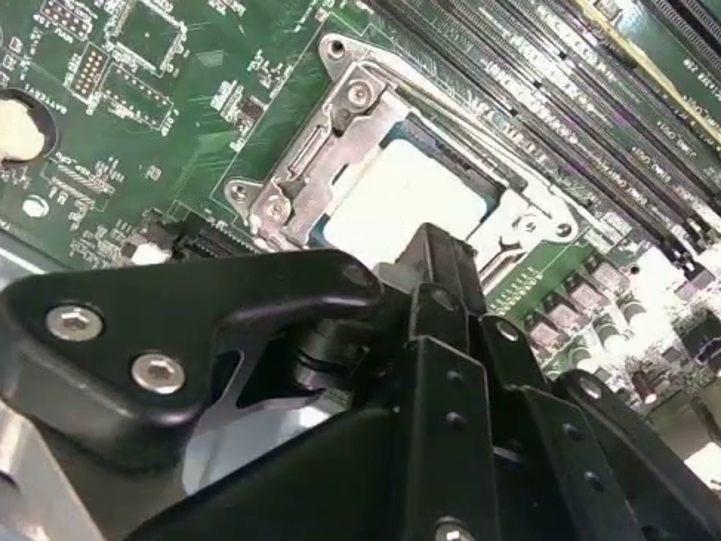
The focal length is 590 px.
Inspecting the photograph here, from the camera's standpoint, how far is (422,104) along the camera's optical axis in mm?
178

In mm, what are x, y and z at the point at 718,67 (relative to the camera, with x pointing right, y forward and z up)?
(105, 166, 60)

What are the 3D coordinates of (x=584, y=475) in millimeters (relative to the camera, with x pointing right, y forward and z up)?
(32, 81, -29)

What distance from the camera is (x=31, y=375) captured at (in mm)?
68

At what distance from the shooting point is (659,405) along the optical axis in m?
0.234

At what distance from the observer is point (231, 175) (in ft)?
0.647

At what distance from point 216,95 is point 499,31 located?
0.087 m

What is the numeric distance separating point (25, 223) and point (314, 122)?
0.110 metres

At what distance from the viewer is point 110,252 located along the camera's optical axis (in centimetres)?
21.4

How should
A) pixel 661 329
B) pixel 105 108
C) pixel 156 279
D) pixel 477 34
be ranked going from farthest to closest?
pixel 661 329
pixel 105 108
pixel 477 34
pixel 156 279

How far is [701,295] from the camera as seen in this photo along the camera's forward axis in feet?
0.684

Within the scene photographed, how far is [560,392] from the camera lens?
11.2cm

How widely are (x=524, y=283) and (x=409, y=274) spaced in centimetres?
8.7

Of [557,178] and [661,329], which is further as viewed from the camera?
[661,329]

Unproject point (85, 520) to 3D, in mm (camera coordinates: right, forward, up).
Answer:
(-30, 64, -27)

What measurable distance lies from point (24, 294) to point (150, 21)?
12.7 cm

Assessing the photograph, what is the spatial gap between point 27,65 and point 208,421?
146 millimetres

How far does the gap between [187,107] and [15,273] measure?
0.279 ft

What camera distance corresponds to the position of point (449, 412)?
8.3 cm

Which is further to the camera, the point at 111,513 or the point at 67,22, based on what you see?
the point at 67,22

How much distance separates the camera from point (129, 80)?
184mm

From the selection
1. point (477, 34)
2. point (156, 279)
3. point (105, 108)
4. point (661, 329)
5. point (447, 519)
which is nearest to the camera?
point (447, 519)

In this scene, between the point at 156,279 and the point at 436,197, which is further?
the point at 436,197
